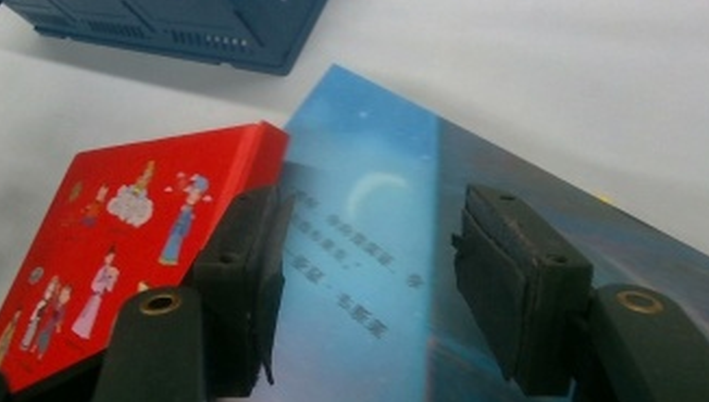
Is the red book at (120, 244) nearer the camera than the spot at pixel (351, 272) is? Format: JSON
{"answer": false}
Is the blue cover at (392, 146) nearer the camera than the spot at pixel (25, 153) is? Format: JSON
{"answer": true}
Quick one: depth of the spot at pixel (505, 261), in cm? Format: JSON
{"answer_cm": 8.1}
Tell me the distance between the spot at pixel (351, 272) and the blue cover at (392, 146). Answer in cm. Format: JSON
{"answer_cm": 4.4}
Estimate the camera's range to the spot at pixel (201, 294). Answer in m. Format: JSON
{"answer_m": 0.069}
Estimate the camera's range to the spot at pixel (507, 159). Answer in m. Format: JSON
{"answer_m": 0.145}
